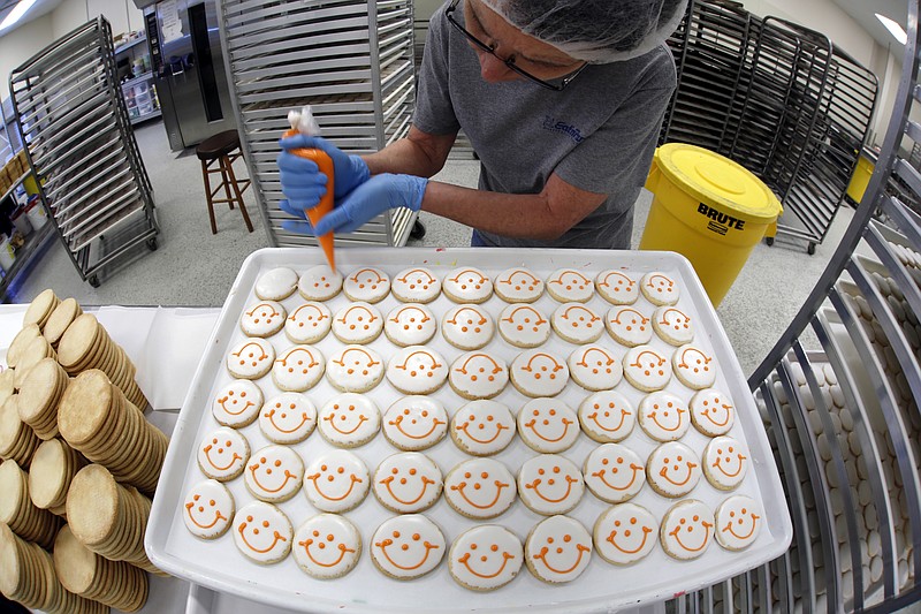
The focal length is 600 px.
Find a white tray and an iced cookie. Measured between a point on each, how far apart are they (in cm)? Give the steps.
White tray: pixel (518, 520), depth ≈ 63.8 cm
Iced cookie: pixel (406, 546), depth ≈ 61.1 cm
Difference in the image plane ≈ 11.7 cm
Depth difference = 63.8 - 61.1 = 2.7 cm
Total distance = √(difference in the image plane² + depth difference²) = √(11.7² + 2.7²) = 12.0 cm
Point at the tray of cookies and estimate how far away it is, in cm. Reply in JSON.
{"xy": [467, 437], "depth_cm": 67.9}
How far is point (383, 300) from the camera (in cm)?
81.3
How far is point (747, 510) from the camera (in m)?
0.64
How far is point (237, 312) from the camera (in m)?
0.80
